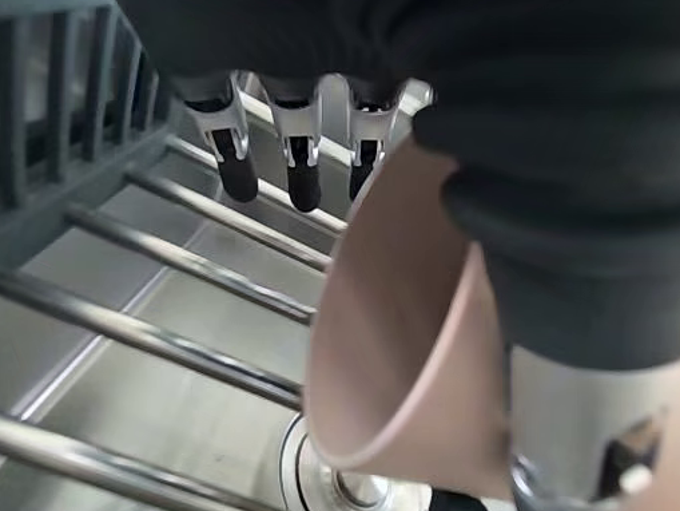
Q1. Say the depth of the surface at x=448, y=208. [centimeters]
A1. 5.8 cm.

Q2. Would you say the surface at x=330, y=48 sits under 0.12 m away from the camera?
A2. Yes.

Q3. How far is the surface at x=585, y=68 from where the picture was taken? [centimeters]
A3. 4.0 cm.

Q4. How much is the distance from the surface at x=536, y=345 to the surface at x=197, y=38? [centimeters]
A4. 7.0 cm.

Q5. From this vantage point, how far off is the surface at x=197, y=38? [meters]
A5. 0.072 m.

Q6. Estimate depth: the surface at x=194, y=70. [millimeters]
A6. 82 mm.

